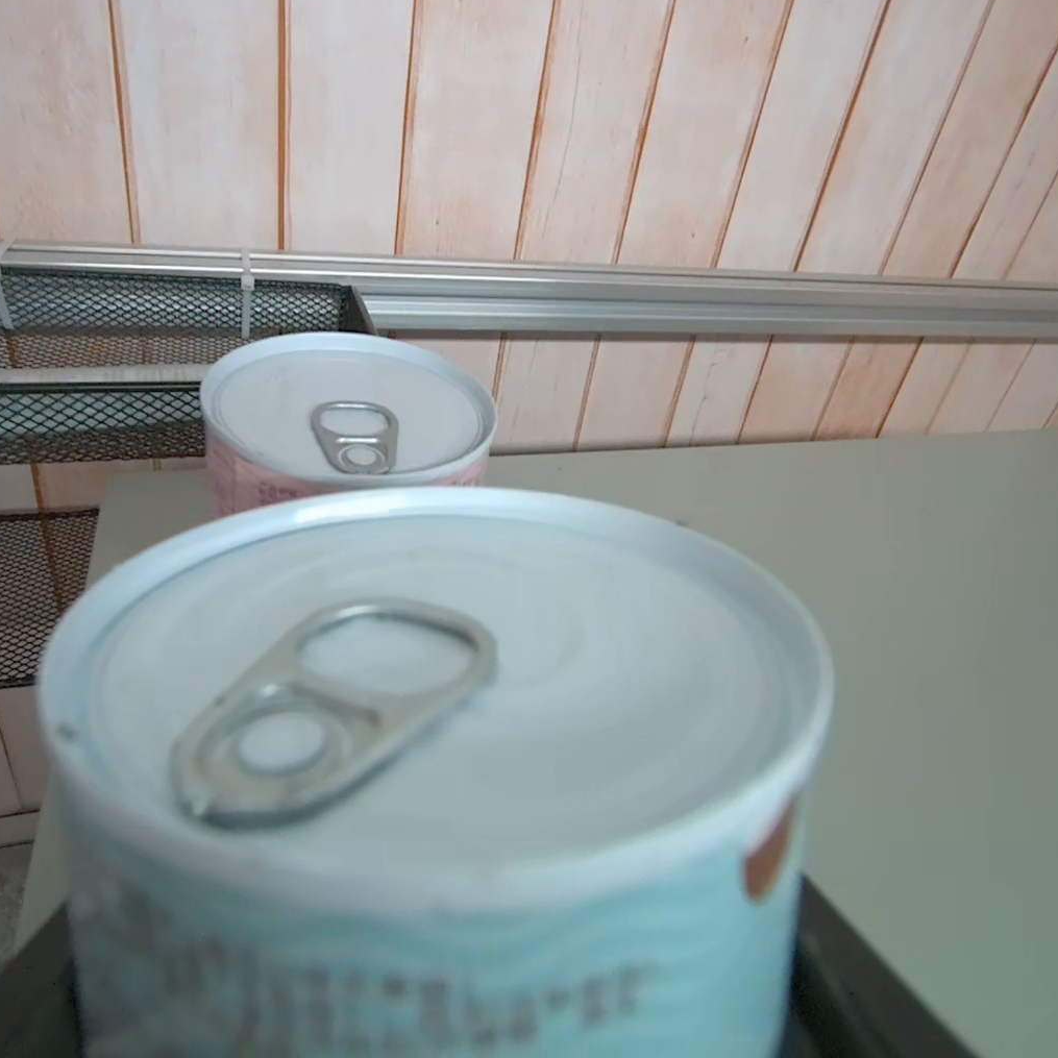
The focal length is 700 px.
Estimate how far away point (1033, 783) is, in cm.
18.5
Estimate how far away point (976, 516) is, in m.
0.295
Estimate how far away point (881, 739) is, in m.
0.191
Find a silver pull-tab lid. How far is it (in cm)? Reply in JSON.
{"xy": [362, 451], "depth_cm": 16.3}
